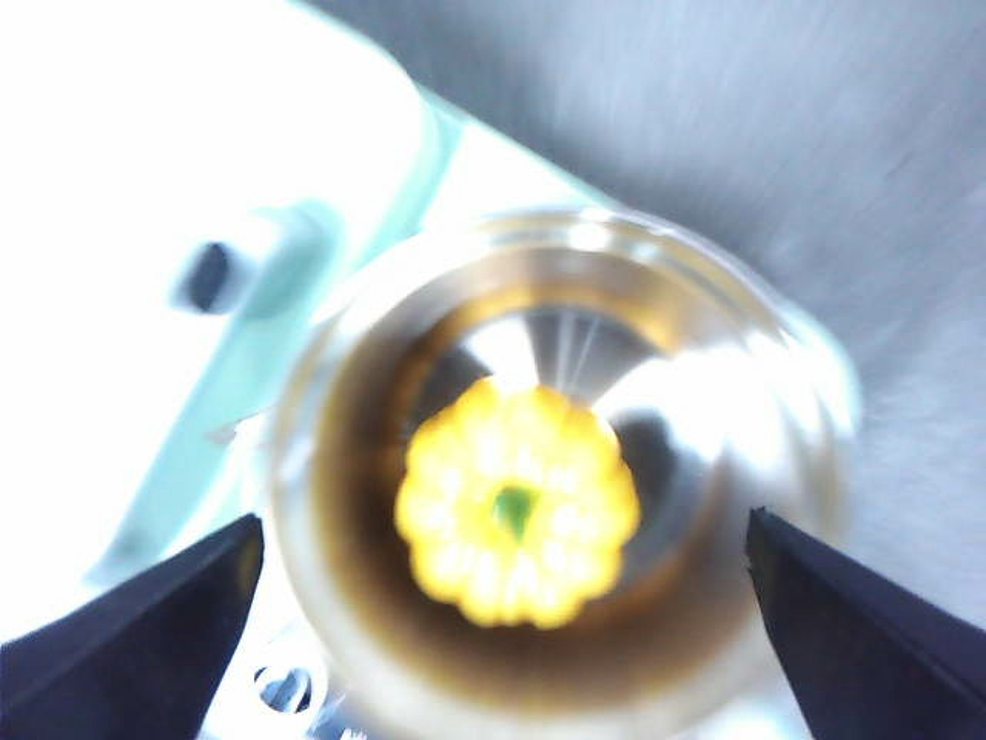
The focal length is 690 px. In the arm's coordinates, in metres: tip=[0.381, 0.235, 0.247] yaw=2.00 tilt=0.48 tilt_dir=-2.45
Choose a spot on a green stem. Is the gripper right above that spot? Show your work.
Green stem: at (516, 504)
Going straight down, the gripper lands at: (546, 488)
Error right in the picture ≈ -0.010 m
Error up in the picture ≈ -0.005 m
Picture right, in the arm's axes = (cos(yaw), sin(yaw)) = (cos(2.00), sin(2.00)) = (-0.416, 0.909)
Picture up, in the arm's axes = (-sin(yaw), cos(yaw)) = (-0.909, -0.416)
Move = error right * picture right + error up * picture up = -0.010 * (-0.416, 0.909) + (-0.005) * (-0.909, -0.416) = (0.009, -0.007) m
Goal = tip + move = (0.381, 0.235) + (0.009, -0.007) = (0.390, 0.228) m
Distance to move = sqrt(0.009^2 + (-0.007)^2) = 0.011 m
Lined up (within 0.02 m)? 0.011 < 0.02, so yes
